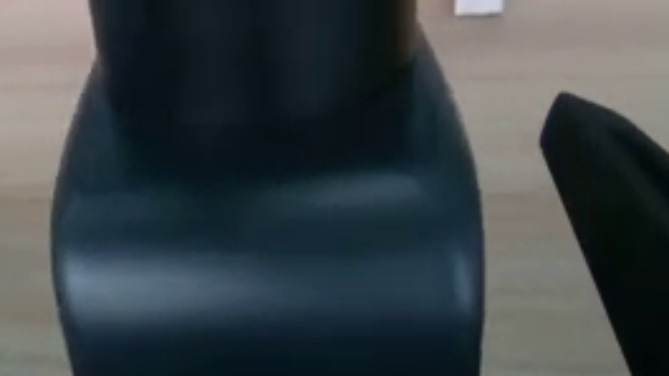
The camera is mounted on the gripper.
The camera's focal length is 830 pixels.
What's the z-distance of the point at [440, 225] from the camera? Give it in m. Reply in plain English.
Approximately 0.060 meters.
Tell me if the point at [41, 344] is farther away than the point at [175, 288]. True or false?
True.
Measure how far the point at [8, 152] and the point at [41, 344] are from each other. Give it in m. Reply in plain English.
The distance is about 0.099 meters.
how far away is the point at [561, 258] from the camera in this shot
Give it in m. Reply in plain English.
About 0.213 meters from the camera.
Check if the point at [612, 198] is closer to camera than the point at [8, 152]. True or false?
True.
